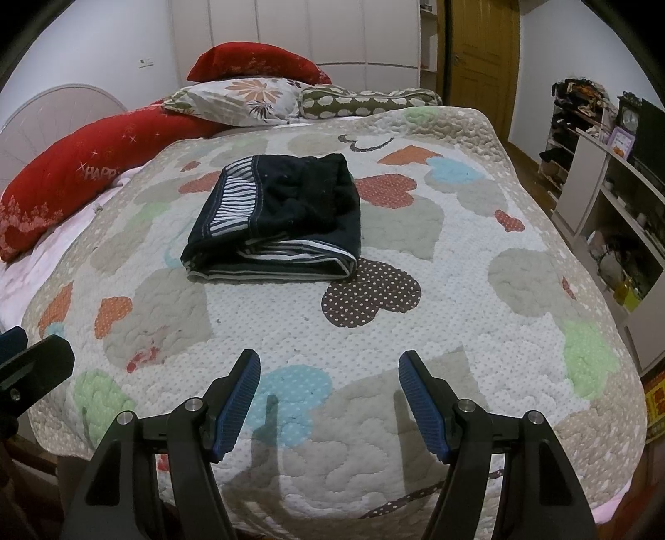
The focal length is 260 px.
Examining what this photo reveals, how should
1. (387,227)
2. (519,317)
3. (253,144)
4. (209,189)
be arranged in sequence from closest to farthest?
(519,317) < (387,227) < (209,189) < (253,144)

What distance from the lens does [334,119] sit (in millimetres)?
602

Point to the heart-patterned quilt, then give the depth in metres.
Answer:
[456, 291], 0.190 metres

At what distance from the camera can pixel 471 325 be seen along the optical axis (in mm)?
167

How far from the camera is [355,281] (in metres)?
0.203

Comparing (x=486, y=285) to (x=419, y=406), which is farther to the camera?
(x=486, y=285)

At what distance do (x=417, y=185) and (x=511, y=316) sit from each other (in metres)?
0.210

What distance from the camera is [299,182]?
0.724ft

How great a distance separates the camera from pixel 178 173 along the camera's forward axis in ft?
1.411

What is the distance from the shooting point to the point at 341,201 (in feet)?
0.741

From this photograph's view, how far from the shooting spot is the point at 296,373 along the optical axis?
0.156 m

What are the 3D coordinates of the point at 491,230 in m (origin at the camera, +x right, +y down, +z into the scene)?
(0.182, -0.063, 0.239)

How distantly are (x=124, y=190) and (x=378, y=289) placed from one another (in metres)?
0.592

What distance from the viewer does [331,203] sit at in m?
0.216

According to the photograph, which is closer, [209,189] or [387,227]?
[387,227]

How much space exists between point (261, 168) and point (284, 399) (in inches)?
8.08

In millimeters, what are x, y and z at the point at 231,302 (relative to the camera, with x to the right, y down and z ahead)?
(-79, 13, 197)

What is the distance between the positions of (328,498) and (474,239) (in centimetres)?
25.7
